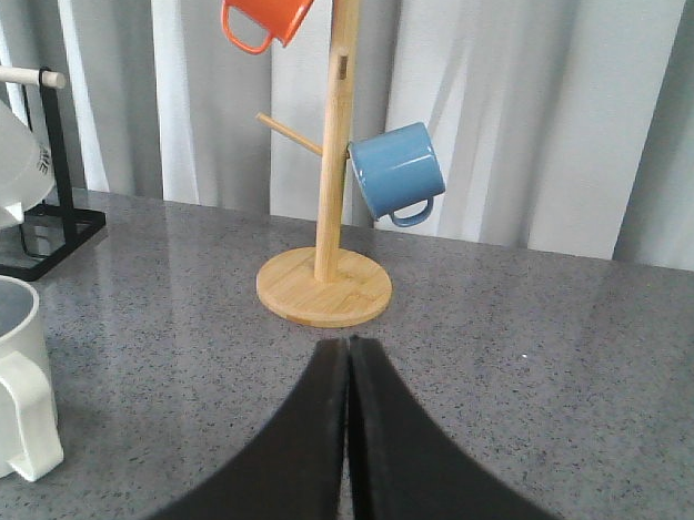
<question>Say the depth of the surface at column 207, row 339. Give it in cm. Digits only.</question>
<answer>45</answer>
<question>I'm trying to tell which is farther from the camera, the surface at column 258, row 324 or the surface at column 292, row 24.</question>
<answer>surface at column 258, row 324</answer>
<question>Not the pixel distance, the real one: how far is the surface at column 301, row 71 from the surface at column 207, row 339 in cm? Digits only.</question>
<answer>32</answer>
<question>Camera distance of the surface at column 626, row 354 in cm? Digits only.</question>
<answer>49</answer>
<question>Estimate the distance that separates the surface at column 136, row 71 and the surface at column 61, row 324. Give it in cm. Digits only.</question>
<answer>34</answer>
